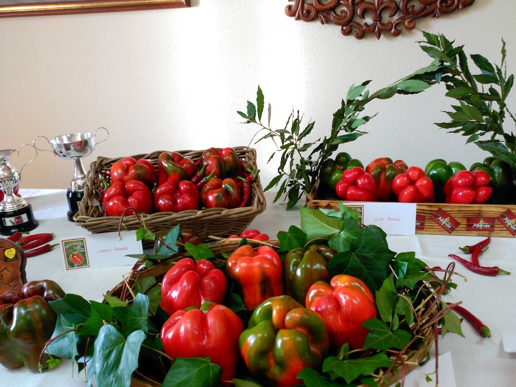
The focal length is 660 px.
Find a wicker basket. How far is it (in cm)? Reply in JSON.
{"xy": [171, 219], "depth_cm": 121.3}
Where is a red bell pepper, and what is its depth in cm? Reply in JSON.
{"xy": [204, 336], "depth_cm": 85.2}
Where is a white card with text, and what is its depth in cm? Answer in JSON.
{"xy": [100, 250], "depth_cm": 122.7}
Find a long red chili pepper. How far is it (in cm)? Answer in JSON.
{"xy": [479, 268], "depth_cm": 117.6}
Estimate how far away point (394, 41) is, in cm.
195.1
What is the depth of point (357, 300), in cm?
87.7
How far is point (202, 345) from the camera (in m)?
0.847
